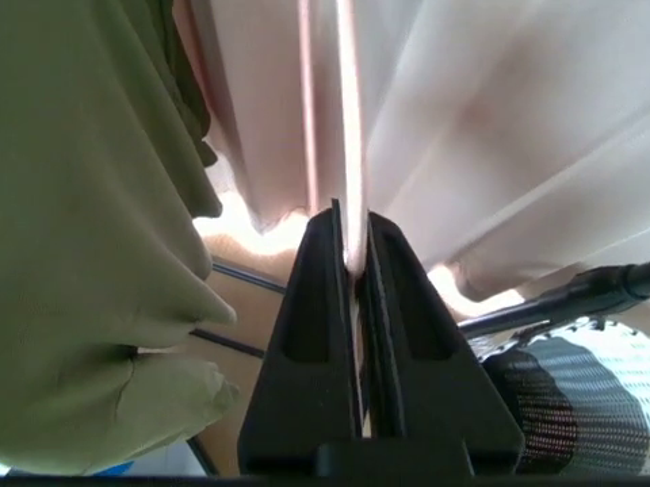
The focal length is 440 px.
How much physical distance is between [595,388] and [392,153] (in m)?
0.625

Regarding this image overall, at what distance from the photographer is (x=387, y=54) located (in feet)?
1.552

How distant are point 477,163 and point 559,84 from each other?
0.178 m

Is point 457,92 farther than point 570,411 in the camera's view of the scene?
No

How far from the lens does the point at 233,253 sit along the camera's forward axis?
1048 mm

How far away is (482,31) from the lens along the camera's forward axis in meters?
0.420

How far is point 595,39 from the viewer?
1.289ft

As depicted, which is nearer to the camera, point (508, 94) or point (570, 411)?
point (508, 94)

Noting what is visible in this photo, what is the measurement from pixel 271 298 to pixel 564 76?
2.487 feet

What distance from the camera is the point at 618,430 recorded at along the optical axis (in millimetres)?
828

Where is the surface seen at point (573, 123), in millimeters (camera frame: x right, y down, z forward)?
(279, -135, 496)

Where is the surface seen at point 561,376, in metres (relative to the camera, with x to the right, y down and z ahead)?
(0.485, 0.274, 0.905)

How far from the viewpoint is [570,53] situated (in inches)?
16.22

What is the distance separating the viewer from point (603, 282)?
0.972 feet

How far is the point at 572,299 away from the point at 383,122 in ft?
1.136

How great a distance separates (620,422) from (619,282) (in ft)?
2.397

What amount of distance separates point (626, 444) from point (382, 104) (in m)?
0.765

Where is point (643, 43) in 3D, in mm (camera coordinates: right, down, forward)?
(276, -173, 382)

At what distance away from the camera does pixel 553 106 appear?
0.481 m

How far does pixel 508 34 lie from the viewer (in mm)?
415
